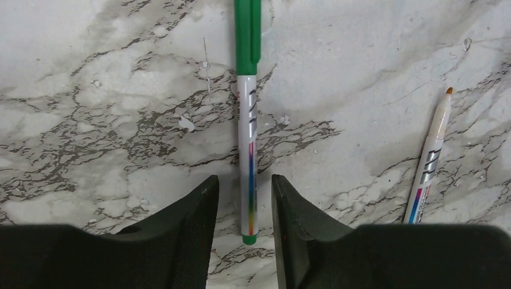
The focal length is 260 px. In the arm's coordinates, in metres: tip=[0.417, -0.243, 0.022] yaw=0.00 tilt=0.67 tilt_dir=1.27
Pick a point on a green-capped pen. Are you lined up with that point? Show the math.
Green-capped pen: pixel (247, 150)
Where the gripper would land, going straight down: (244, 178)
Gap right in the picture ≈ 0.002 m
Gap up in the picture ≈ 0.016 m
Picture right, in the arm's axes = (cos(yaw), sin(yaw)) = (cos(0.00), sin(0.00)) = (1.000, 0.000)
Picture up, in the arm's axes = (-sin(yaw), cos(yaw)) = (0.000, 1.000)
Move = gap right × picture right + gap up × picture up = 0.002 × (1.000, 0.000) + 0.016 × (0.000, 1.000) = (0.002, 0.016) m
Target = tip + move = (0.417, -0.243) + (0.002, 0.016) = (0.419, -0.227) m
Distance to move = √(0.002² + 0.016²) = 0.016 m
Lined up (within 0.02 m)? 0.016 < 0.02, so yes
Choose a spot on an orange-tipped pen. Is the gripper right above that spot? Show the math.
Orange-tipped pen: pixel (429, 162)
Where the gripper would land, going straight down: (244, 178)
Gap right in the picture ≈ 0.133 m
Gap up in the picture ≈ -0.001 m
Picture right, in the arm's axes = (cos(yaw), sin(yaw)) = (cos(0.00), sin(0.00)) = (1.000, 0.000)
Picture up, in the arm's axes = (-sin(yaw), cos(yaw)) = (0.000, 1.000)
Move = gap right × picture right + gap up × picture up = 0.133 × (1.000, 0.000) + (-0.001) × (0.000, 1.000) = (0.133, -0.001) m
Target = tip + move = (0.417, -0.243) + (0.133, -0.001) = (0.550, -0.244) m
Distance to move = √(0.133² + (-0.001)²) = 0.133 m
Lined up (within 0.02 m)? 0.133 ≥ 0.02, so no
